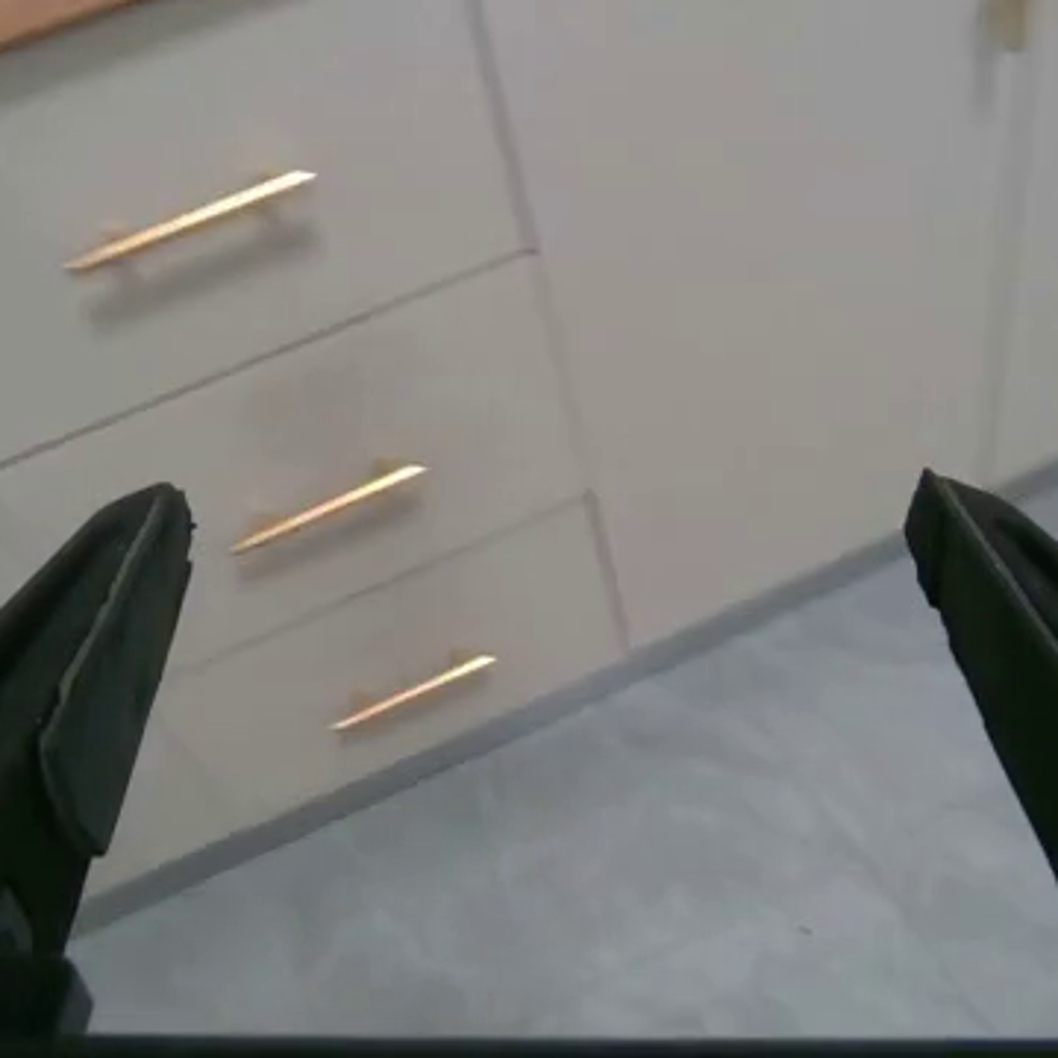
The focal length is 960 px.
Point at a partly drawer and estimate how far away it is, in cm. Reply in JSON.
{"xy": [445, 648], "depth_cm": 91.1}
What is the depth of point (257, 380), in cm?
67.3
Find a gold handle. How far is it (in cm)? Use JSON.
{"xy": [289, 180], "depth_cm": 59.4}
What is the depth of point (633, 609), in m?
0.984
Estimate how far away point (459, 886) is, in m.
0.899
